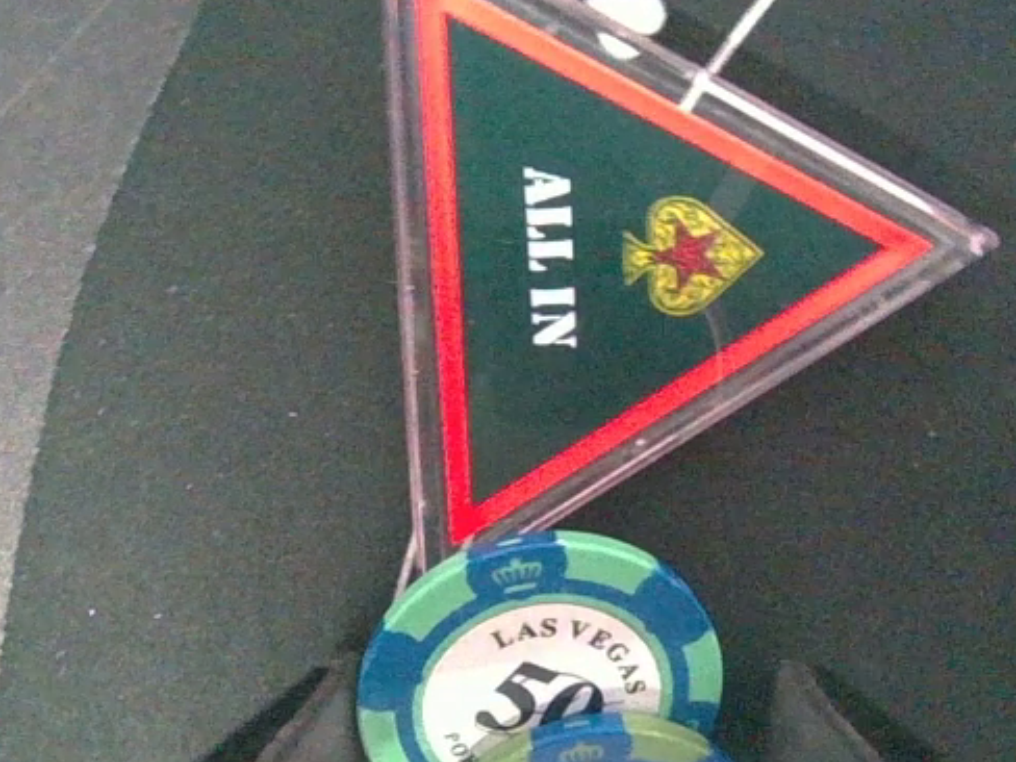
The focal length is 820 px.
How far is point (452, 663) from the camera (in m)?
0.082
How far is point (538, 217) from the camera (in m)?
0.087
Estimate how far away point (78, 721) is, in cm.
9.6
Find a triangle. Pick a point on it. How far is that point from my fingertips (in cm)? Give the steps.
Where the fingertips would meet: at (571, 704), depth ~ 9.6 cm
Triangle: at (623, 263), depth ~ 8.8 cm
Forward = object depth - fingertip depth = 8.8 - 9.6 = -0.8 cm
Right of the fingertips ~ 0.5 cm
Down from the fingertips ~ -5.0 cm
Total distance = sqrt(forward**2 + right**2 + down**2) = sqrt((-0.8)**2 + 0.5**2 + (-5.0)**2) = 5.1 cm
